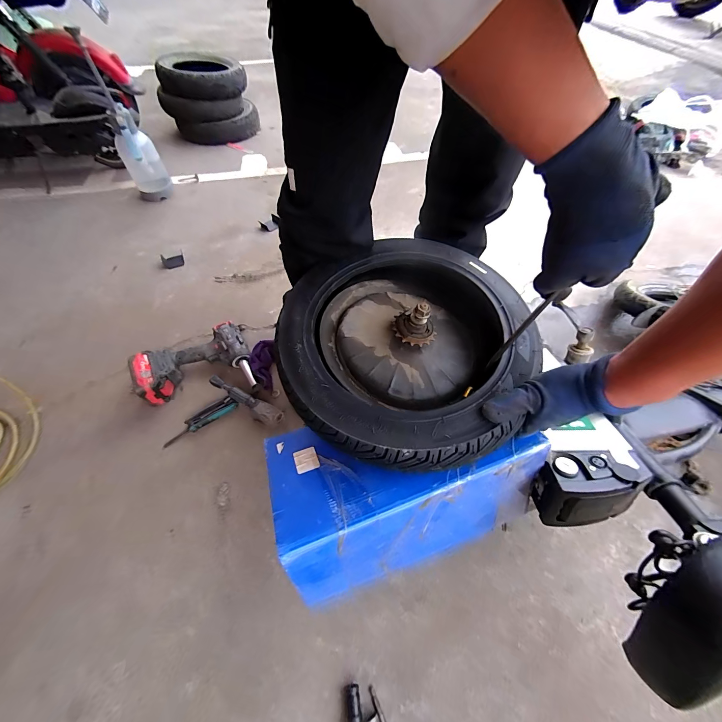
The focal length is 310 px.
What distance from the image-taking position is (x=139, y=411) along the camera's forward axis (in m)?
0.686

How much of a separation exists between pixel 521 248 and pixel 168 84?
146.8 centimetres

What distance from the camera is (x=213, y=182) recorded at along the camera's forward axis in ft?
3.983

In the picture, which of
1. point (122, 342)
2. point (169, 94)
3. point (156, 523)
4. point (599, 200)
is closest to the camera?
point (599, 200)

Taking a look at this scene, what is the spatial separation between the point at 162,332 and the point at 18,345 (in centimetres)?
31.7

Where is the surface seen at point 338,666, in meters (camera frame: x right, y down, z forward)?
(-0.033, 0.452, 0.452)

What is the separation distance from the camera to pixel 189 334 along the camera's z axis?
0.825 metres

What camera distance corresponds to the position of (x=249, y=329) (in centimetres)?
83.4

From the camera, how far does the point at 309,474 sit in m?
0.388

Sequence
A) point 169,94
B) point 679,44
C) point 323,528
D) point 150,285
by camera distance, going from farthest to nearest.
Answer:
point 679,44, point 169,94, point 150,285, point 323,528

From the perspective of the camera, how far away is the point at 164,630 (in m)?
0.472

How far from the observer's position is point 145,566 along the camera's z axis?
51.5cm

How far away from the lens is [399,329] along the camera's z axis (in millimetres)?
421

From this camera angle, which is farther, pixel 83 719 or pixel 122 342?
pixel 122 342

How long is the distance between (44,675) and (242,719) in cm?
29.2

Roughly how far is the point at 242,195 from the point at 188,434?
3.071ft

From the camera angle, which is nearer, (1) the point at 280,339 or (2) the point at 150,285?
(1) the point at 280,339

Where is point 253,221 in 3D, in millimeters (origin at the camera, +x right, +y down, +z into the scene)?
(-379, -492, 1079)

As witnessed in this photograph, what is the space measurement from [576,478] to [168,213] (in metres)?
1.362

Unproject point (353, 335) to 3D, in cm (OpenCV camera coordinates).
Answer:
(-1.0, -3.6, 43.3)

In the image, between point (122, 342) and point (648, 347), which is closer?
point (648, 347)

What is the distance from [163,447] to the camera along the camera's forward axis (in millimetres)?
642

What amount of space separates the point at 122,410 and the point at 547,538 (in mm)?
910
